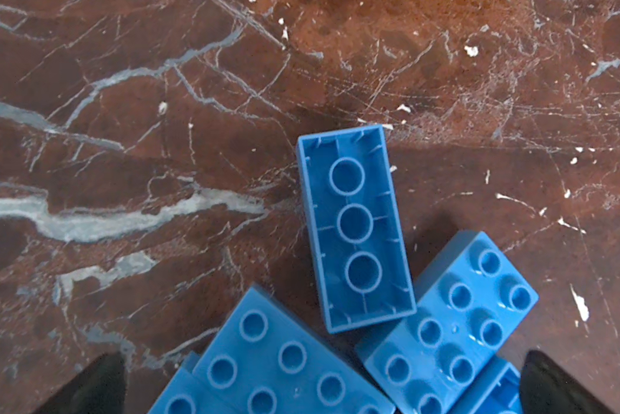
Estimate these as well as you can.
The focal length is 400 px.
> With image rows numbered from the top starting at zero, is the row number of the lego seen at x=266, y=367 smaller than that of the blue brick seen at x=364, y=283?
no
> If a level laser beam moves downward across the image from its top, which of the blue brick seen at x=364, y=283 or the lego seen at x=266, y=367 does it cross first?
the blue brick
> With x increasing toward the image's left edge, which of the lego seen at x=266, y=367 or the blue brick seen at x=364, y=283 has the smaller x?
the blue brick
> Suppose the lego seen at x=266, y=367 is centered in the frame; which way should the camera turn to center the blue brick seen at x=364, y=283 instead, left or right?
right
